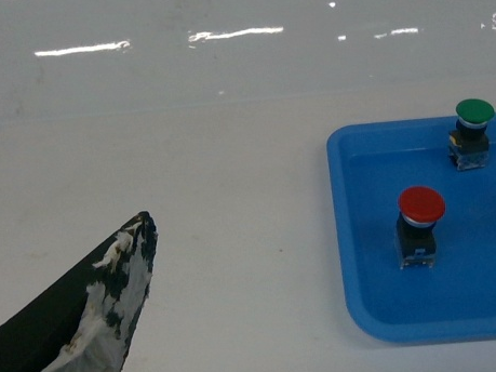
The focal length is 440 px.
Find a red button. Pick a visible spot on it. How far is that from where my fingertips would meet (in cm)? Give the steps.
Where the fingertips would meet: at (336, 225), depth ≈ 10.0 cm
Red button: at (420, 203), depth ≈ 36.1 cm
Ahead = object depth - fingertip depth = 36.1 - 10.0 = 26.1 cm
Right of the fingertips ≈ 9.2 cm
Down from the fingertips ≈ 4.2 cm
Distance = √(ahead² + right² + down²) = √(26.1² + 9.2² + 4.2²) = 28.0 cm
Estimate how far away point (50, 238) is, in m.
0.475
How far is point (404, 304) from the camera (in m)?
0.369
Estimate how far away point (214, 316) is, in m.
0.383
